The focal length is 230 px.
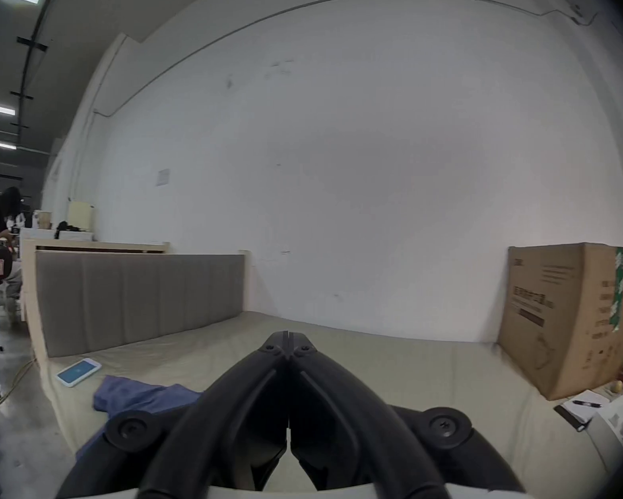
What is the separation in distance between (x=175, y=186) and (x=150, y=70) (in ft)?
7.978

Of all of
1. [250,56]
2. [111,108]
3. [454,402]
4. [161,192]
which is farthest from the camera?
[111,108]

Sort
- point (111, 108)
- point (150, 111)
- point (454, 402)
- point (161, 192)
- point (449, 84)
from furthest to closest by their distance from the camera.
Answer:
point (111, 108) > point (150, 111) > point (161, 192) > point (449, 84) > point (454, 402)

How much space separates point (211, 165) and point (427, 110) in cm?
157.6

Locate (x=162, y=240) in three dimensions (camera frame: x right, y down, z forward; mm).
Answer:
(-1379, -69, 1791)

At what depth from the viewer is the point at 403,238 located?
111.1cm

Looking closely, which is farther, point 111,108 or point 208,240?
point 111,108

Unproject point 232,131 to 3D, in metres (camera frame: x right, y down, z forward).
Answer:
(-0.593, -0.918, 1.517)

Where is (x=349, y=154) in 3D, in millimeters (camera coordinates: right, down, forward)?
(227, -538, 1208)

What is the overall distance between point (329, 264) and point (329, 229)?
19.5 centimetres

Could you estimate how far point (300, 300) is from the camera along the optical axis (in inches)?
51.35

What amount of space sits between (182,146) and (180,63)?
1.564 metres

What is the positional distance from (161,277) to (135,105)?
11.819 ft

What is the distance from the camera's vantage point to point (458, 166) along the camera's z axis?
0.995m

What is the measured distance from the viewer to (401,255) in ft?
3.651

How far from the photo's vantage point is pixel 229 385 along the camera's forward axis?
6.4 centimetres

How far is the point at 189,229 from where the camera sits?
1650 mm

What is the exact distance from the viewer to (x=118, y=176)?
2306mm

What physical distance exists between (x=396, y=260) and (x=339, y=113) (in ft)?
3.033

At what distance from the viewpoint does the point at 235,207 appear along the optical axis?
148.1cm

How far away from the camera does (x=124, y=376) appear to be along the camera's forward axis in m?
0.441

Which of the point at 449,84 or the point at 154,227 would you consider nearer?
the point at 449,84

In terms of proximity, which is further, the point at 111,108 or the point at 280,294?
the point at 111,108
